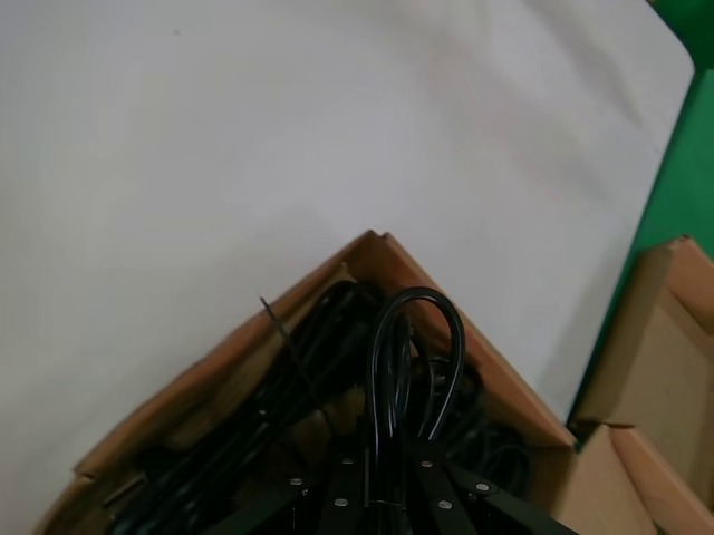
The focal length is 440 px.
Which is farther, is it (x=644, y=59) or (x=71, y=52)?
(x=644, y=59)

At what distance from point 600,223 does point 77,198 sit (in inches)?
18.19

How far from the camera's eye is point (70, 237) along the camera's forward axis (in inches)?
8.81

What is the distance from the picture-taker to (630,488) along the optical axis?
1.079 ft

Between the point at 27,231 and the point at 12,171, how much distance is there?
1.32 inches

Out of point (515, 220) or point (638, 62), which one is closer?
point (515, 220)

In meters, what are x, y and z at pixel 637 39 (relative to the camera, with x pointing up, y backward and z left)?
(0.353, -0.659, -0.425)

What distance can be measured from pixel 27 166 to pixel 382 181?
220mm

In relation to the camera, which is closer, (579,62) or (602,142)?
(602,142)

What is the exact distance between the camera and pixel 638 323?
1.223ft

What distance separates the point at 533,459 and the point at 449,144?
258 mm

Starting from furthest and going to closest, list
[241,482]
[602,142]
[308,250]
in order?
[602,142] > [308,250] > [241,482]

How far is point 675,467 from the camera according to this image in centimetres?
39.3

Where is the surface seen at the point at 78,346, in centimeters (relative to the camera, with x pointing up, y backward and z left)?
(-3.7, -21.1, 13.7)

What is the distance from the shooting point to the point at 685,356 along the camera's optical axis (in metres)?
0.454

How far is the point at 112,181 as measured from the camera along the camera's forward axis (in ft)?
0.794

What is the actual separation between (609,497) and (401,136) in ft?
1.031

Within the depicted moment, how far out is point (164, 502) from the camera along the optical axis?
0.178 m

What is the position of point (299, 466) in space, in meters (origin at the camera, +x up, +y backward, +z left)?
(-0.105, -0.233, 0.032)

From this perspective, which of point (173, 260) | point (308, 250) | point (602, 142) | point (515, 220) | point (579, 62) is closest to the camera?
point (173, 260)

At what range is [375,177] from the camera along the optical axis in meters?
0.333

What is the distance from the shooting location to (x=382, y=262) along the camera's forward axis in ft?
0.866

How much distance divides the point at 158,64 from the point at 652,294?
0.439 meters
